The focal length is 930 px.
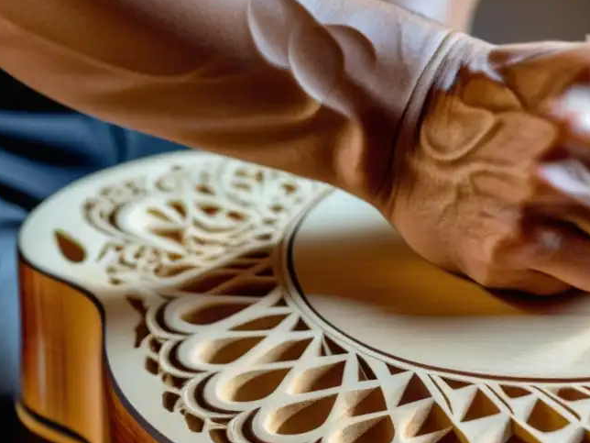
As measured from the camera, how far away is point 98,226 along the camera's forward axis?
66 centimetres

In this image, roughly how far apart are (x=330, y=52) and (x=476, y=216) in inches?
4.7

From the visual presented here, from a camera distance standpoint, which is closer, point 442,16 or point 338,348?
point 338,348

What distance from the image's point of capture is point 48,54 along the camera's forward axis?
527 millimetres

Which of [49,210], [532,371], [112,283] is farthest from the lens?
[49,210]

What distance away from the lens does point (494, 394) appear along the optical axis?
42cm

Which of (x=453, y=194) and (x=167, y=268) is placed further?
(x=167, y=268)

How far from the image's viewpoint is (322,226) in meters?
0.64

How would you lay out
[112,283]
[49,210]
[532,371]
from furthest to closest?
[49,210], [112,283], [532,371]

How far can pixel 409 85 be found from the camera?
1.68 ft

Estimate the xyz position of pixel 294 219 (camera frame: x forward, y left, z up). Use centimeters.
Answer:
(65, 0, 0)

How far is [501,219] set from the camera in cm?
48

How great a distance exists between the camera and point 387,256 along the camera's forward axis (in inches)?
22.9

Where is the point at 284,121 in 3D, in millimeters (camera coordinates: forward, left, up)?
(522, 6, 56)

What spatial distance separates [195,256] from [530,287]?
22 centimetres

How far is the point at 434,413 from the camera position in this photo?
16.6 inches

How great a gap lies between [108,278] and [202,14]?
179mm

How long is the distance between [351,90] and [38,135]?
1.35 ft

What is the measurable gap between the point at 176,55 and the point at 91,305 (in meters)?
0.16

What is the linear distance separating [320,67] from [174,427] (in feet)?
0.68

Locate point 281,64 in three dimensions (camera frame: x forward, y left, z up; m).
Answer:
(0.51, 0.01, 0.09)

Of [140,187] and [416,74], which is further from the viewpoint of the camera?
[140,187]

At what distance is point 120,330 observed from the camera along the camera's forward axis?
0.51 metres
